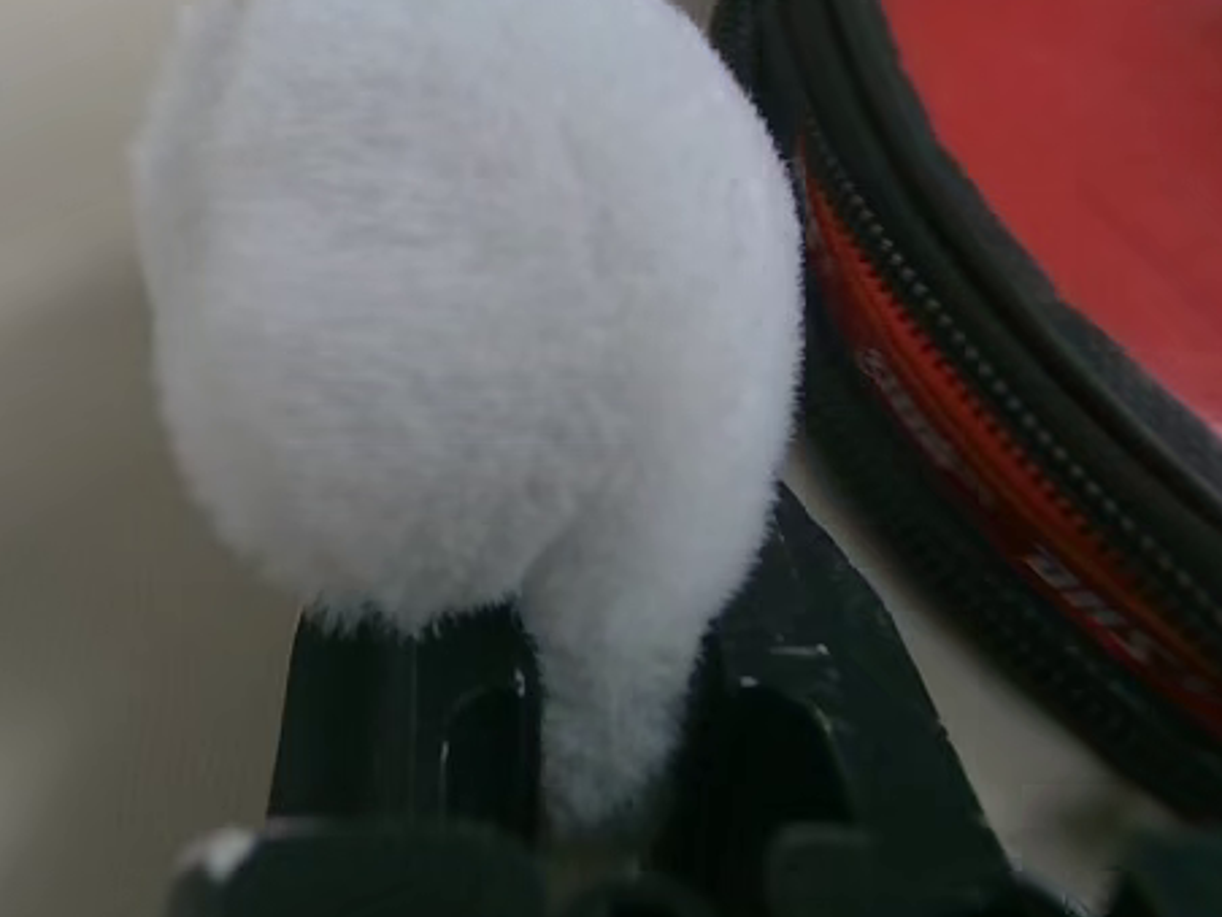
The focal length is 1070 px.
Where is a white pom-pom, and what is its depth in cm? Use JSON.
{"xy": [477, 271], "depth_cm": 5.7}
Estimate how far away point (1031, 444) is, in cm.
9.0
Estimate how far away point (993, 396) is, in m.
0.091
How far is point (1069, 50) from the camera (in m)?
0.126
